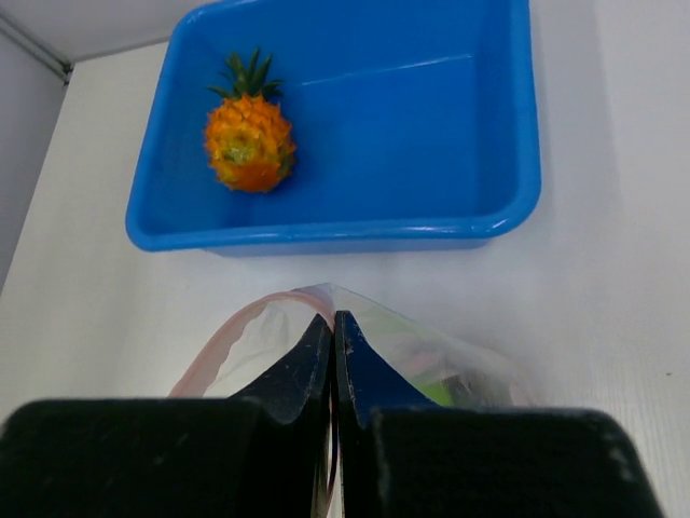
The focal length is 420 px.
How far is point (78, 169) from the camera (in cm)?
68.2
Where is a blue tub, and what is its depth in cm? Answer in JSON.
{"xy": [408, 103], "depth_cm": 51.7}
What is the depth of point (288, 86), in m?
0.58
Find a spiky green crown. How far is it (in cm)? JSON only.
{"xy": [248, 81], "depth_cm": 52.9}
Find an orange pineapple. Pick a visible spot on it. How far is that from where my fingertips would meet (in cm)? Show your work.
Where the fingertips would meet: at (334, 320), depth ≈ 14.9 cm
Orange pineapple: at (250, 146), depth ≈ 45.0 cm
Ahead = object depth - fingertip depth = 45.0 - 14.9 = 30.1 cm
Right of the fingertips ≈ -9.7 cm
Down from the fingertips ≈ -14.4 cm
Straight-line distance = √(ahead² + right² + down²) = √(30.1² + (-9.7)² + (-14.4)²) = 34.7 cm
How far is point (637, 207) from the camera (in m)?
0.40
